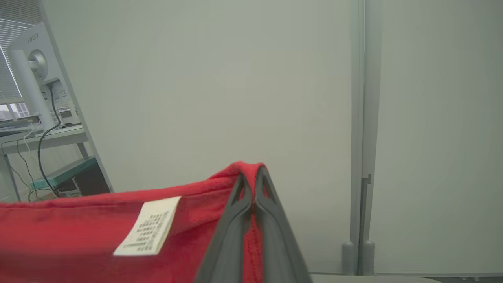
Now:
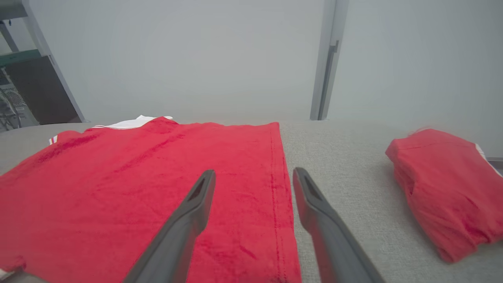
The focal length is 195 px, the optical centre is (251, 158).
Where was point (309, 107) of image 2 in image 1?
[348, 230]
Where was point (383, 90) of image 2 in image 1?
[431, 215]
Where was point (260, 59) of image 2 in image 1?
[292, 190]
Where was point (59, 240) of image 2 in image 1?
out of view
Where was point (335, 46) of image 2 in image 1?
[367, 178]
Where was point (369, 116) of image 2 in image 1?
[420, 239]
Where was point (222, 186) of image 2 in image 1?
out of view
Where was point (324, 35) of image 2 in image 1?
[355, 171]
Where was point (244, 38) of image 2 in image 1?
[275, 175]
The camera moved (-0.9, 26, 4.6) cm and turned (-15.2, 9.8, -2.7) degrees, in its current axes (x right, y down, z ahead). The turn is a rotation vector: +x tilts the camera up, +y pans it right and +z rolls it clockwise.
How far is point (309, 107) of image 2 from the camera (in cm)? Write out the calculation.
In image 1: (348, 230)
Lens distortion: small
With the camera's turn undone = (348, 230) rotated by (15.2, -9.8, 2.7) degrees = (303, 176)
Shift in y = 176 - 107 = 69 px
Pixels from centre = 176 - 158 = 18 px
Depth = (focal length × move down - pixels from centre × move ahead) / shift = (195 × 26 - 18 × 4.6) / 69 = (5070 - 82.8) / 69 = 4987.2 / 69 = 72.3 cm
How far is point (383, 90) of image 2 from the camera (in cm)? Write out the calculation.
In image 1: (431, 215)
Lens distortion: too large to triangulate
Depth ≈ 65.3 cm
